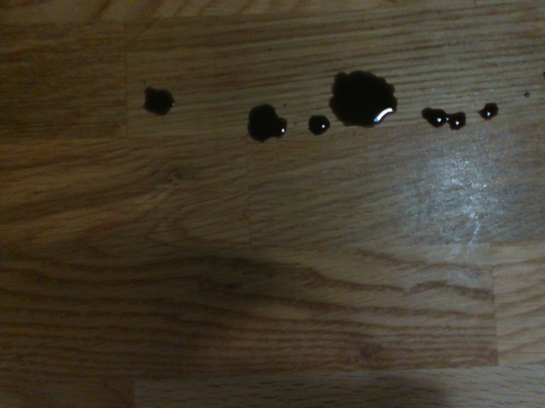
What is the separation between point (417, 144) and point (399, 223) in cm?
3.1

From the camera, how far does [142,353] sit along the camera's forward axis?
0.652 ft

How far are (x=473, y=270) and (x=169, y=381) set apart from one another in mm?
124

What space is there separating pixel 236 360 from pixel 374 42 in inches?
5.28

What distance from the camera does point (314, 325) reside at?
0.651 ft

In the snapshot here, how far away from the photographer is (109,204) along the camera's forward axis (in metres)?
0.200

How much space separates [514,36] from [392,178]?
0.072 m

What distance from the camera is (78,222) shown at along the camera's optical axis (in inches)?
7.89

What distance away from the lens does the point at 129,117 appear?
20.1 centimetres

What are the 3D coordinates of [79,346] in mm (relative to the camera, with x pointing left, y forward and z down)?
(74, 199, 54)

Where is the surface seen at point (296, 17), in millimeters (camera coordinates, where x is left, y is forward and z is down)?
(-10, 201, -73)

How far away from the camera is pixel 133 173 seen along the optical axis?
20.0 centimetres

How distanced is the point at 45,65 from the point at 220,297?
113 millimetres

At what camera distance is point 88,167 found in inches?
7.90

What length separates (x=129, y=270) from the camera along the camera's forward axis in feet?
0.655

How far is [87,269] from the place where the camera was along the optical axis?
0.656 ft

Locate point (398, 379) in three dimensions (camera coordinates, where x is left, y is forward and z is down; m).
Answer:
(-0.048, 0.198, 0.067)

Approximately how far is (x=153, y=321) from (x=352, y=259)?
0.262ft
